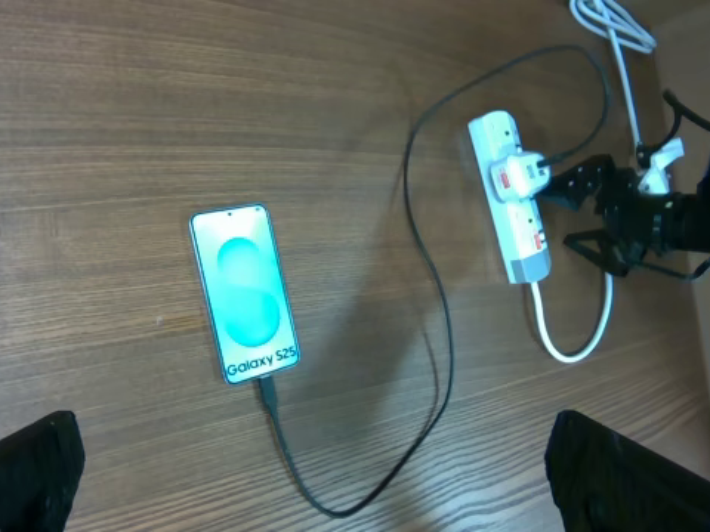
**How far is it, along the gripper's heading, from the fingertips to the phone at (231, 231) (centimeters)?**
about 31.4 centimeters

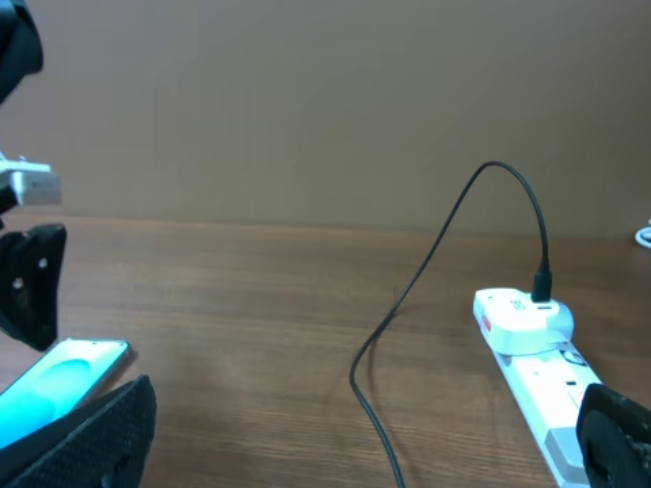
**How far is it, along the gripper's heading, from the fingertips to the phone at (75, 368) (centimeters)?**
about 21.6 centimeters

